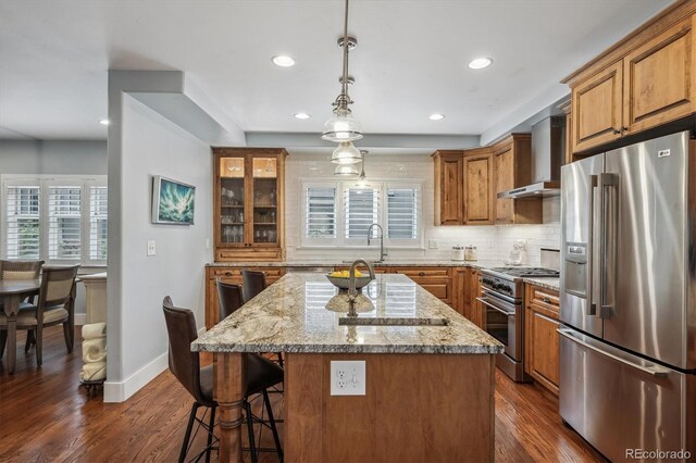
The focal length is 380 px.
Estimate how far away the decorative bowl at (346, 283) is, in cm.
224.2
